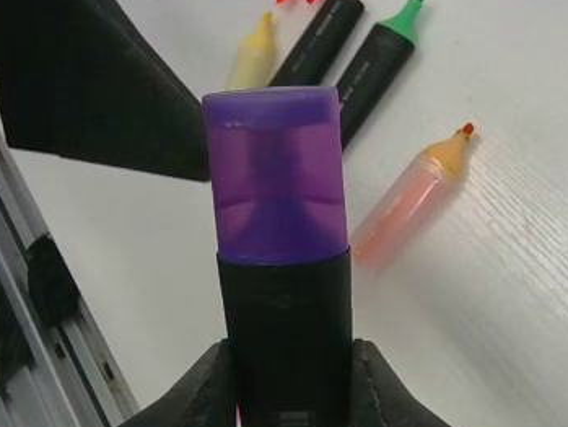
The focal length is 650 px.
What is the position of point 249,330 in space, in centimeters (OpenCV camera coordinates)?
(-0.7, 2.4, 13.1)

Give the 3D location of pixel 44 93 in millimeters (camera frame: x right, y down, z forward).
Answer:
(-68, -34, 192)

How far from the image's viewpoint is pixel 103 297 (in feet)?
1.334

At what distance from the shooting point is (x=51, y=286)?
0.439m

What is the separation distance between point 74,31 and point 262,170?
8.9 cm

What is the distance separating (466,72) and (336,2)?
8.7 centimetres

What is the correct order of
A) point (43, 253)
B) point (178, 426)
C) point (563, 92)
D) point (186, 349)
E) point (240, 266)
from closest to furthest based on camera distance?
1. point (178, 426)
2. point (240, 266)
3. point (563, 92)
4. point (186, 349)
5. point (43, 253)

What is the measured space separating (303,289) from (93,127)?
95mm

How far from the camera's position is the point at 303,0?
395mm

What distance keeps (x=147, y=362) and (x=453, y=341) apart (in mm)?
181

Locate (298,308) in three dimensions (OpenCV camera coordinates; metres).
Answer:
(0.003, 0.019, 0.128)

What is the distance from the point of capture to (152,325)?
14.98 inches

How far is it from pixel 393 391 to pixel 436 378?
19.4 centimetres

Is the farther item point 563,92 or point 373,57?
point 373,57

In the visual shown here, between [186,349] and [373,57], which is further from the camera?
[186,349]

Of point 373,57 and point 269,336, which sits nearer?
point 269,336

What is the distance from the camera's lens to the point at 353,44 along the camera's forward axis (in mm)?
366

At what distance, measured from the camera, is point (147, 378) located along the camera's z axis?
0.370m

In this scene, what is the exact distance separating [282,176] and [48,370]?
349mm

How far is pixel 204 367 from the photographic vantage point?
123 millimetres

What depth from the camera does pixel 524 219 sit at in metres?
0.289

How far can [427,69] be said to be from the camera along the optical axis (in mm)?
338

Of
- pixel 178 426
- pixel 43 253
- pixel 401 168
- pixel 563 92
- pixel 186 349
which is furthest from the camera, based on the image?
pixel 43 253
